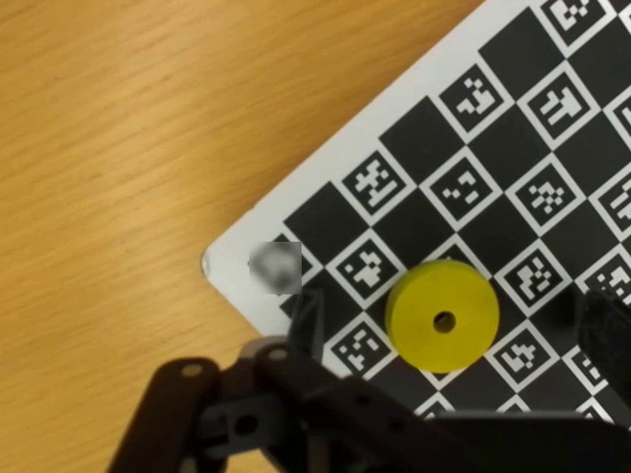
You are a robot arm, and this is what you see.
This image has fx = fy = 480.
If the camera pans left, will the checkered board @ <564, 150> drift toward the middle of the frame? no
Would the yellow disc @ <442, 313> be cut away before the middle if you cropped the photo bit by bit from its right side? yes
